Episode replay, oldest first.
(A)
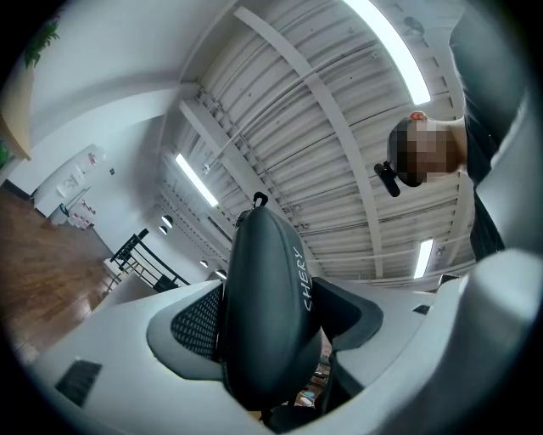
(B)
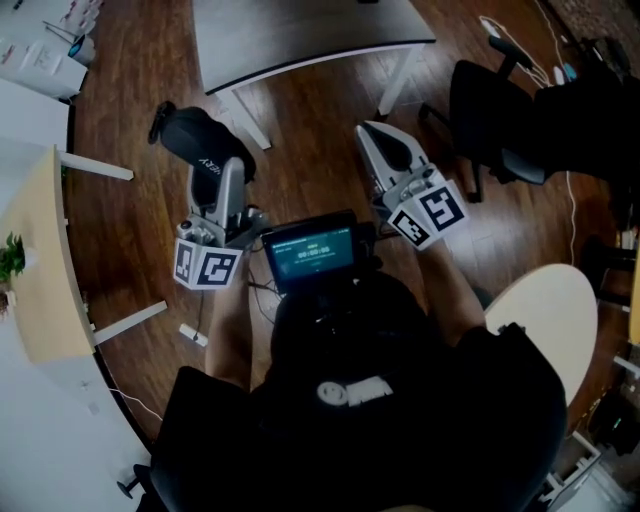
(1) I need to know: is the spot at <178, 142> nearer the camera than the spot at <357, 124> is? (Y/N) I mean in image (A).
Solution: N
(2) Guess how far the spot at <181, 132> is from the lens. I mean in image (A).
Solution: Maybe 2.38 m.
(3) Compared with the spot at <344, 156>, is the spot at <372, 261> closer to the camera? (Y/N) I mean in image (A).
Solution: N
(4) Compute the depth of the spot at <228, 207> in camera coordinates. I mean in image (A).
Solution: I'd say 3.51 m.
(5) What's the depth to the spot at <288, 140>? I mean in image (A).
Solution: I'd estimate 1.75 m.
